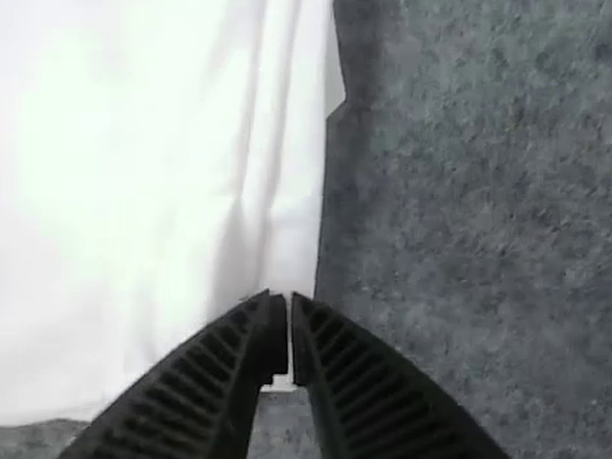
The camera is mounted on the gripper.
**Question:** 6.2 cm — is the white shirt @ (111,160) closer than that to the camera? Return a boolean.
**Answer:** false

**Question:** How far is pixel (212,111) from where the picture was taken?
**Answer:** ~13.4 cm

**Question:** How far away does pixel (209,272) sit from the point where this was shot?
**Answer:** ~13.5 cm

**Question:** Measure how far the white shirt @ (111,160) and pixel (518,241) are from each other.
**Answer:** ~9.9 cm

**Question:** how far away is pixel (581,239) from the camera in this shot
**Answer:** ~14.7 cm

